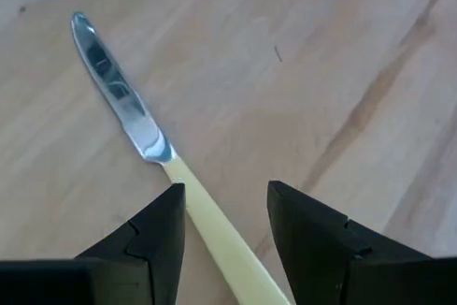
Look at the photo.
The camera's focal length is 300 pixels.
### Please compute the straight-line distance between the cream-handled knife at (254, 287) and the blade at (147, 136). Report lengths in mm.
Just about 93mm.

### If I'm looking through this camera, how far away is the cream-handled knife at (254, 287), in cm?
I'd estimate 14.6cm.

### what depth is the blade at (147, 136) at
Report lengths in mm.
164mm from the camera.

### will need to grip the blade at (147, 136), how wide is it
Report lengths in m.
Close to 0.015m.

